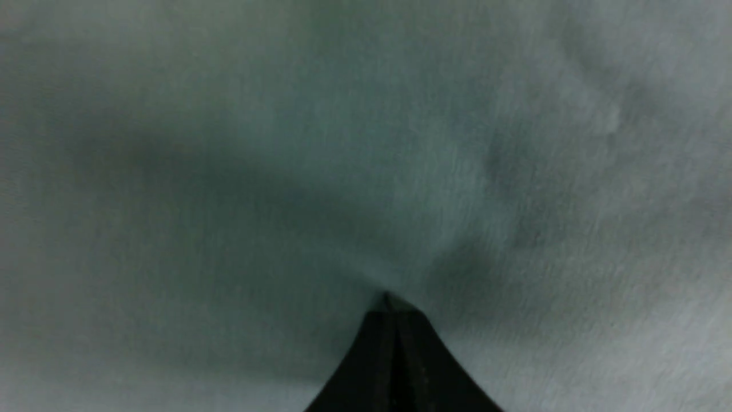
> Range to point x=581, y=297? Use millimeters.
120 millimeters
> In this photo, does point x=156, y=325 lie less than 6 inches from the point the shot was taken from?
yep
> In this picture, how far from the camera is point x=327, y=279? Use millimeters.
115 millimeters
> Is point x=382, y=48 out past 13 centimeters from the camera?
nope
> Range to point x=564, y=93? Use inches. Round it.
4 inches
